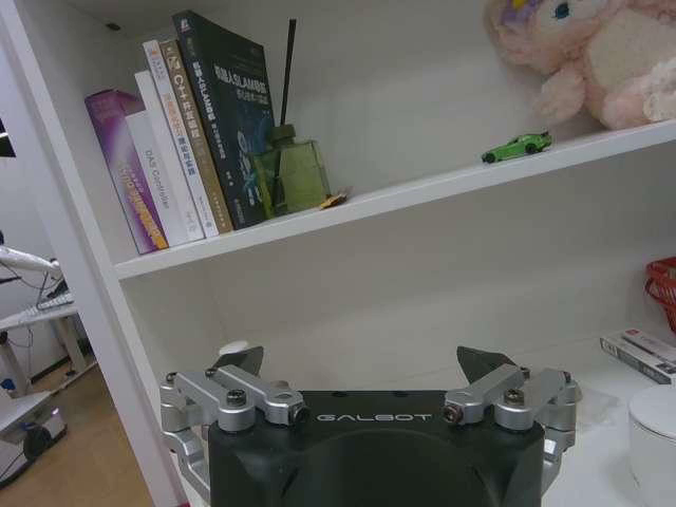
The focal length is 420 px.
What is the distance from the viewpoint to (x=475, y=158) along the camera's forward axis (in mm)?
664

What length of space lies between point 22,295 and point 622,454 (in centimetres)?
406.0

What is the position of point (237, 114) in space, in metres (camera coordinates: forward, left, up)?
(0.543, 0.135, 0.191)

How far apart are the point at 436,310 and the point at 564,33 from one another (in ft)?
1.456

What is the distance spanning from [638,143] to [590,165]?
0.813 ft

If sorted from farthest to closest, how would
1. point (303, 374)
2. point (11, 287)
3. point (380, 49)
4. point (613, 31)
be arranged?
point (11, 287) > point (303, 374) > point (380, 49) > point (613, 31)

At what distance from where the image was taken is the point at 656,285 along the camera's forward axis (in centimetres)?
63.7

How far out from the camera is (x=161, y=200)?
52.5 cm

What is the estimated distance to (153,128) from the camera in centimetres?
50.2

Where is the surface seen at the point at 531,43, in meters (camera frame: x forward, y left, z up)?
(0.577, -0.268, 0.302)

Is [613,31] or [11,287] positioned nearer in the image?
[613,31]

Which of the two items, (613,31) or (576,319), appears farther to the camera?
(576,319)

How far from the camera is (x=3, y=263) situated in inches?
93.07

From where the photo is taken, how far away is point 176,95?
0.491 metres

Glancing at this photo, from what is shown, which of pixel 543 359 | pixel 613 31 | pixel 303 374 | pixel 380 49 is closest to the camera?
pixel 613 31

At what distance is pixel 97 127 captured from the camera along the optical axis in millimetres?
508

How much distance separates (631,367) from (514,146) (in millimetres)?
384

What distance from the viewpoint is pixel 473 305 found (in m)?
0.714

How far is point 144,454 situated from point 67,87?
26.66 inches

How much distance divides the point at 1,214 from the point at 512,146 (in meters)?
4.449

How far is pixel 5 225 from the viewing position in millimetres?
3618

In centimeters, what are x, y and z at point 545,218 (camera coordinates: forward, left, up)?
(67.7, -33.6, 6.8)

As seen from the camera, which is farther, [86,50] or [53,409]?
[53,409]
